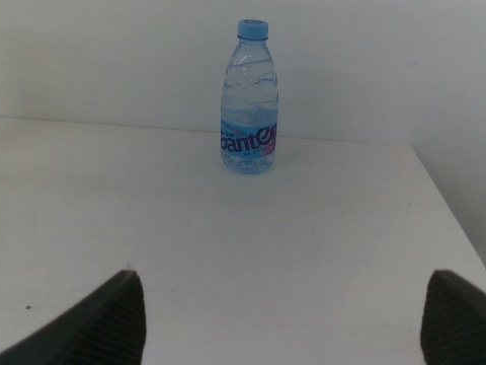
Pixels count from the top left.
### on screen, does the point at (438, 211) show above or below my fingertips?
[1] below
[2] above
[2]

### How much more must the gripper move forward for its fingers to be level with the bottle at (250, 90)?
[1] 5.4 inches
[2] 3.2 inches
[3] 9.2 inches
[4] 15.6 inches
[4]

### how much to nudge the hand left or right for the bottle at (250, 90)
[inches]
0.7 inches left

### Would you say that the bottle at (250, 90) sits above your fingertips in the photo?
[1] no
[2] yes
[2]

